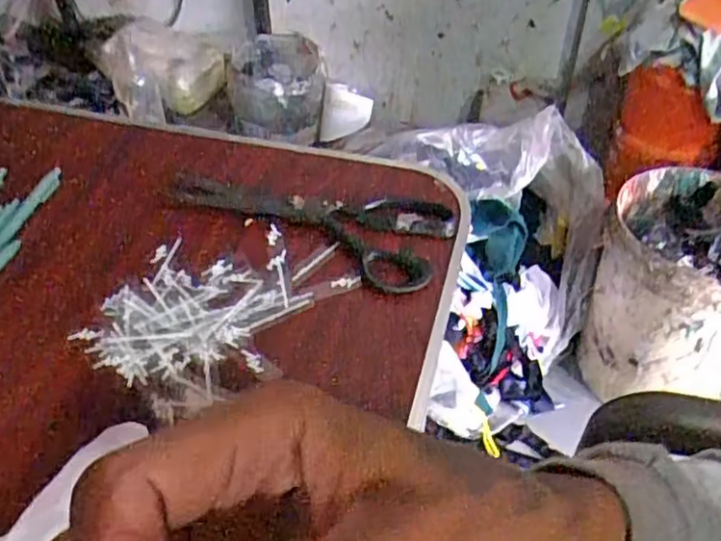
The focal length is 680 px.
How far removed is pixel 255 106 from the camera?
159.0cm

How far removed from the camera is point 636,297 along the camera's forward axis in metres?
1.026

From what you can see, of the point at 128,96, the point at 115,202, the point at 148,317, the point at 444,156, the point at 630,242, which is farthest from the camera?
the point at 128,96

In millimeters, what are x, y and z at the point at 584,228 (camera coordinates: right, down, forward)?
(392, -73, 1176)

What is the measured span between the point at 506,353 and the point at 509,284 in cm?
12.5

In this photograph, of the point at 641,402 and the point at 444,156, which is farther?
the point at 444,156

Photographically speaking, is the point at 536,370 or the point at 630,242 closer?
the point at 630,242

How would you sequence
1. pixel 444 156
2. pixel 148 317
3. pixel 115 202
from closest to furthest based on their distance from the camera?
pixel 148 317
pixel 115 202
pixel 444 156

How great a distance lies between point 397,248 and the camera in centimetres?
55.2

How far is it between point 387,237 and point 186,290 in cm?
16.3

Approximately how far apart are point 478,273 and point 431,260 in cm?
58.8

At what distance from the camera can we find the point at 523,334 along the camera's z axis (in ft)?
3.871

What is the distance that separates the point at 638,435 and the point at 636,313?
0.586 meters

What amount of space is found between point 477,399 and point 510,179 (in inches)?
15.15

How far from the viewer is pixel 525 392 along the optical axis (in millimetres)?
1207

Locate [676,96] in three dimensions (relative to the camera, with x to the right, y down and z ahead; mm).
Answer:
(507, -279, 1074)

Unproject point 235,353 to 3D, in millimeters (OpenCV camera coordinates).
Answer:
(-87, 58, 480)

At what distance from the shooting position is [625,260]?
101.7 centimetres

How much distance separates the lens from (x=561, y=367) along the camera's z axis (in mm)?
1216

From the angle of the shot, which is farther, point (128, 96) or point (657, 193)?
point (128, 96)

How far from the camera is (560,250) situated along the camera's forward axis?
1175 millimetres

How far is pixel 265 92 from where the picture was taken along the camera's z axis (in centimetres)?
149.3

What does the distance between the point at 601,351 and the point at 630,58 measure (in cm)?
48.5
